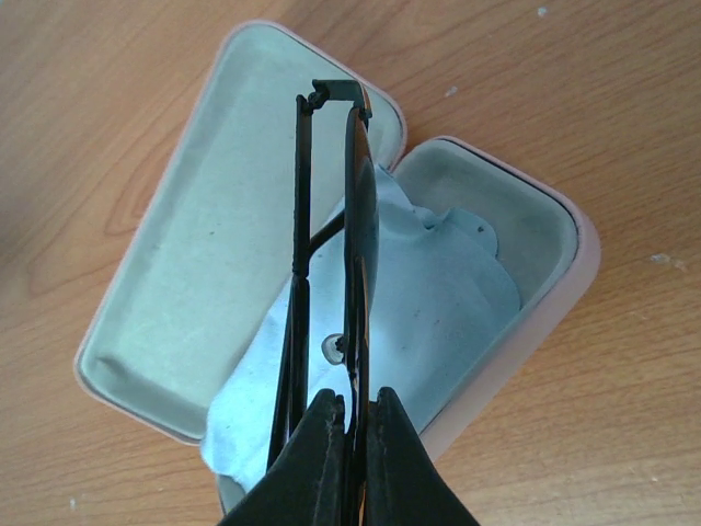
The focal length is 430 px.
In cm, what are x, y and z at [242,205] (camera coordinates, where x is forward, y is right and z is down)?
(18.3, -4.6, -2.4)

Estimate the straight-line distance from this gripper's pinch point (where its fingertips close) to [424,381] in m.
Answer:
0.025

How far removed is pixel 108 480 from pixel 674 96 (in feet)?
1.009

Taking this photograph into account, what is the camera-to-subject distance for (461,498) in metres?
0.146

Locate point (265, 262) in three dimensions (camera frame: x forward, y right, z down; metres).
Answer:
(0.181, -0.036, 0.001)

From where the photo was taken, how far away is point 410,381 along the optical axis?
0.114m

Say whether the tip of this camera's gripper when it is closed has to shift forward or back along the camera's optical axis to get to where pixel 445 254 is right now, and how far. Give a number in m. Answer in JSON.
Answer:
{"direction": "forward", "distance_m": 0.021}

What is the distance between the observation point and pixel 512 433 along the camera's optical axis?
0.456ft

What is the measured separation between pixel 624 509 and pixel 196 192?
0.193 meters

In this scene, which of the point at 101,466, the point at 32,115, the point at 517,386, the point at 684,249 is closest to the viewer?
the point at 684,249

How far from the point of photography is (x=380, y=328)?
0.118 meters

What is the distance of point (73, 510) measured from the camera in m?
0.254

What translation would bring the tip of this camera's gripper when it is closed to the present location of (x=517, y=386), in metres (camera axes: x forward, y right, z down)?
(0.043, 0.053, 0.008)

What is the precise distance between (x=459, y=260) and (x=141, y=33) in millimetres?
220

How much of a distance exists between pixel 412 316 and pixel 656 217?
0.250ft

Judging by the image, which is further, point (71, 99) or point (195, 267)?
point (71, 99)

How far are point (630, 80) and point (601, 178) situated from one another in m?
0.029

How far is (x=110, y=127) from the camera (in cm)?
24.2

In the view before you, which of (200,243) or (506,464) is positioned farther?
(200,243)

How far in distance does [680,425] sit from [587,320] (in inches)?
1.42

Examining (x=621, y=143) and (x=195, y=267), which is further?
(x=195, y=267)

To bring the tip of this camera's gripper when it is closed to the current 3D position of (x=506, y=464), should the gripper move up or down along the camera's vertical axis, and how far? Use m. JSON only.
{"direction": "down", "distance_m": 0.034}

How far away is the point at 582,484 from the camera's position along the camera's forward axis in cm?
12.9

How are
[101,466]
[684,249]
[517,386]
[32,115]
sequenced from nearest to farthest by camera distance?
[684,249] < [517,386] < [101,466] < [32,115]

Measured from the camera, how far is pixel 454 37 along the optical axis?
0.149m

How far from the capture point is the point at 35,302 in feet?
0.908

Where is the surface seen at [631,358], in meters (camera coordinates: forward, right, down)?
(0.124, 0.082, 0.029)
